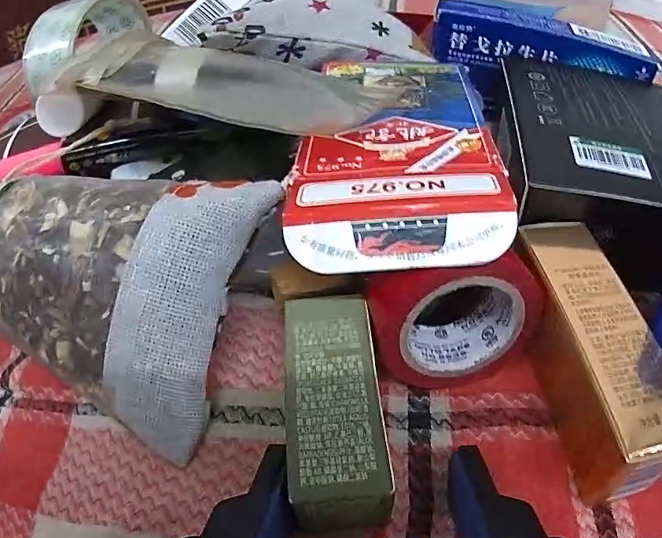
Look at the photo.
How far would I have to move to get from the spot at pixel (226, 272) to the spot at pixel (112, 434) in a straight line?
A. 21 millimetres
B. 36 millimetres
C. 62 millimetres
D. 12 millimetres
C
How far would I have to move to get from the spot at pixel (271, 90) to the spot at pixel (637, 87) in a straight line?
A. 93 millimetres
B. 161 millimetres
B
How far would I have to move to get from the spot at pixel (615, 245) to the spot at pixel (49, 444) in a straight line?
A. 199 millimetres
B. 283 millimetres
A
How far into the scene is the spot at pixel (615, 245), counting from the camera?
A. 447 millimetres
B. 209 millimetres
C. 143 millimetres
D. 306 millimetres
C
Report the depth value at the spot at pixel (637, 87).
A. 285 millimetres
B. 111 millimetres
C. 178 millimetres
D. 457 millimetres
C
